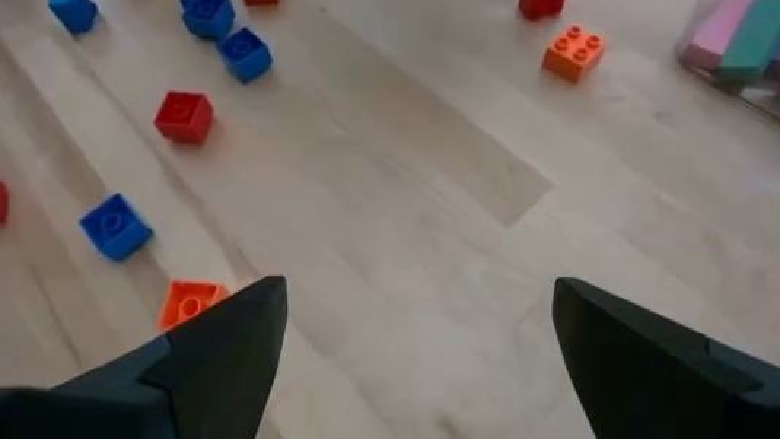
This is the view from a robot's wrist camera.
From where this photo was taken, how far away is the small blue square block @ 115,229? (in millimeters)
316 mm
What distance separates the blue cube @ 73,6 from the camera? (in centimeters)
42.4 cm
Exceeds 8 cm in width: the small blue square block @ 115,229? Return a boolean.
false
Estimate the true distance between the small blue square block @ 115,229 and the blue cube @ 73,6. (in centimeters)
24.6 cm
